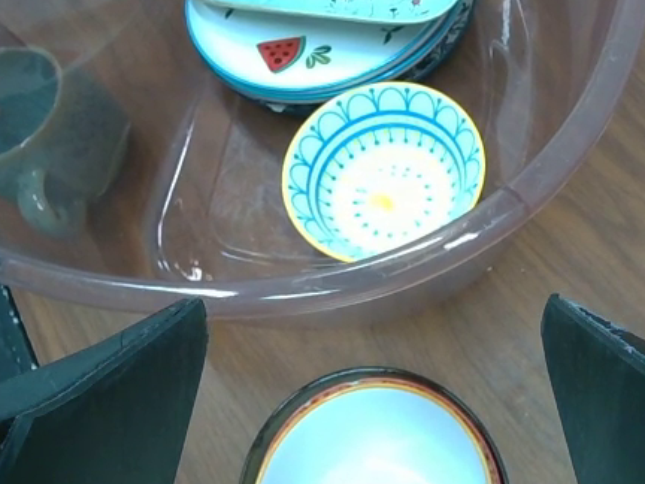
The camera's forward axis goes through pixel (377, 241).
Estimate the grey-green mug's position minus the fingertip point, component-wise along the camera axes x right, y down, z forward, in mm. (-211, -84, 216)
